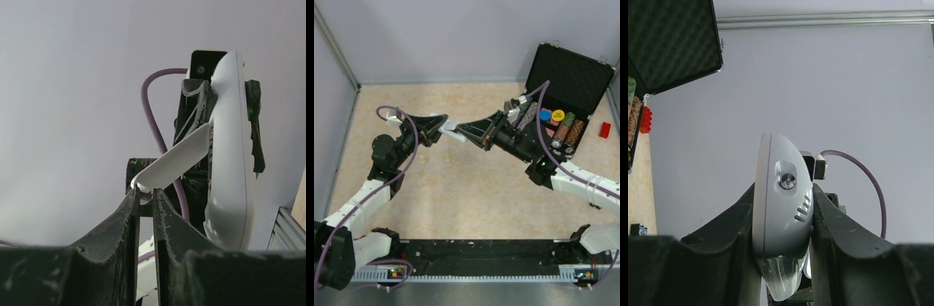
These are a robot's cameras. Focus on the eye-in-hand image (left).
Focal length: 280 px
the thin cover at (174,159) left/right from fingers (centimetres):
1.8 right
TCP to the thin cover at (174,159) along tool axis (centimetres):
4.4
